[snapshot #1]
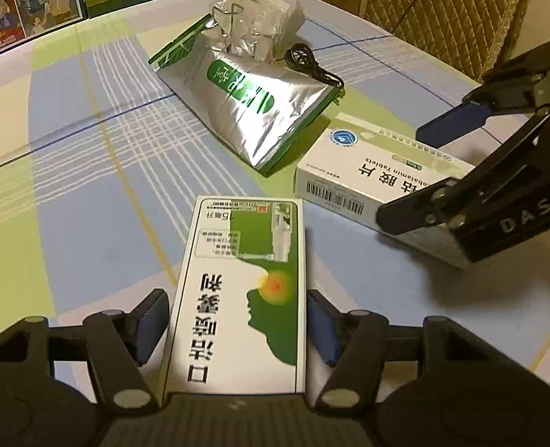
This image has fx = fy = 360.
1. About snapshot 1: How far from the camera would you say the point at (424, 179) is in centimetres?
20.1
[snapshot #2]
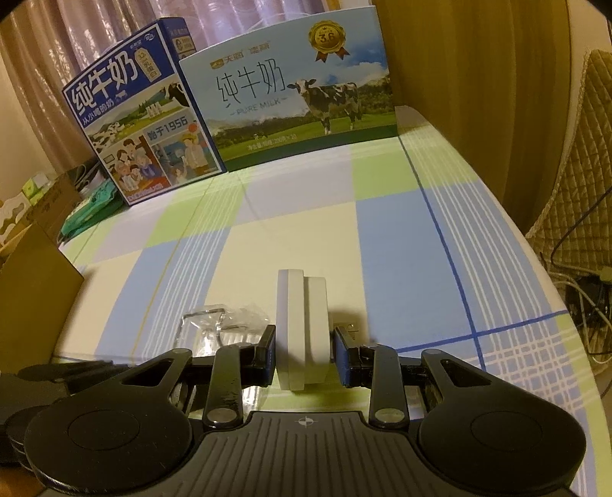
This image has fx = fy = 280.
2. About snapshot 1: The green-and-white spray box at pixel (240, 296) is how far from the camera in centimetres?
14.0
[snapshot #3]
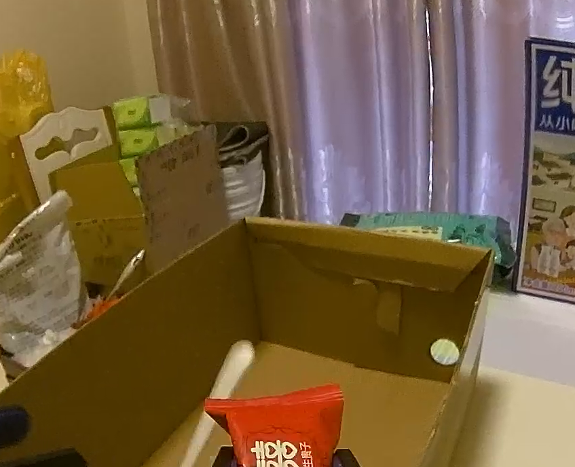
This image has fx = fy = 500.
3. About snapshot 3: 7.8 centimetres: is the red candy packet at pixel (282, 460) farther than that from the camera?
Yes.
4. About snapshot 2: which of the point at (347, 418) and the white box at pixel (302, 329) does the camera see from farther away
white box at pixel (302, 329)
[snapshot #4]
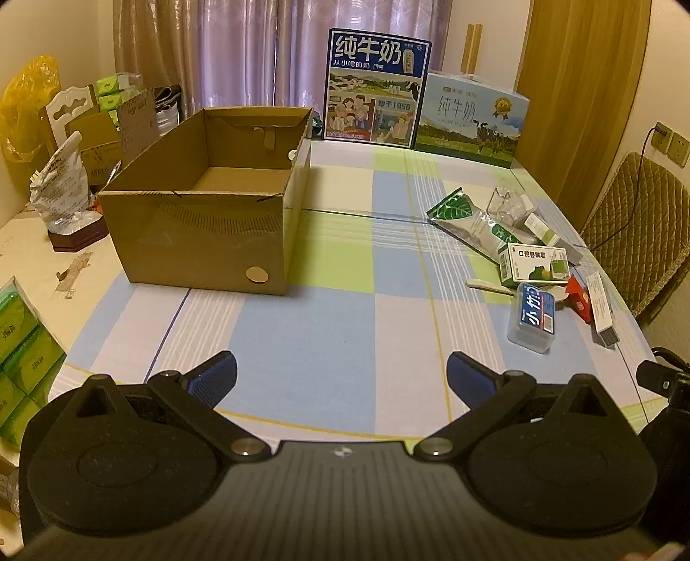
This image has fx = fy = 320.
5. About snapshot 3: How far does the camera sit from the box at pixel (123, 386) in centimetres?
31.6
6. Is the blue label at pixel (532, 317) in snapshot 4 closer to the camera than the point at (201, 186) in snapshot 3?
Yes.
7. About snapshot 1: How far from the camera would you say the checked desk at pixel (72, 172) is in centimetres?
23.4
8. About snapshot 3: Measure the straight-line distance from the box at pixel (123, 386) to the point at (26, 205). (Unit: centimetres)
113.5
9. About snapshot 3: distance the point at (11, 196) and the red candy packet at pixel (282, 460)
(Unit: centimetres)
137.2
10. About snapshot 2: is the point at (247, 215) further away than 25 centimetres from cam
Yes.
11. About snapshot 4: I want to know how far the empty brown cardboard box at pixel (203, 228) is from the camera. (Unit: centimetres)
29.3
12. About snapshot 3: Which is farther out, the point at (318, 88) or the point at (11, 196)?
point at (318, 88)
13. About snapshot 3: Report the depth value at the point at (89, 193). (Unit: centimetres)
109.0
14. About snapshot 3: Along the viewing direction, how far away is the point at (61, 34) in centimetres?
153.7
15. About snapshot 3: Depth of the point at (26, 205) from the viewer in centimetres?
126.0
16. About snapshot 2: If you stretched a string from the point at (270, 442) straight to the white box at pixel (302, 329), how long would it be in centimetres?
7.9
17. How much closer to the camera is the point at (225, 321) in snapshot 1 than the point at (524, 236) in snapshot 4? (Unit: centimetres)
30.2
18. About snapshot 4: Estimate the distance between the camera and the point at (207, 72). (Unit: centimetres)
134.2
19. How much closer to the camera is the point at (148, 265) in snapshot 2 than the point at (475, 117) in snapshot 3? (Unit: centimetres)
102.9
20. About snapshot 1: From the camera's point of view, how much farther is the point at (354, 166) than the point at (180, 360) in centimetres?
8.6
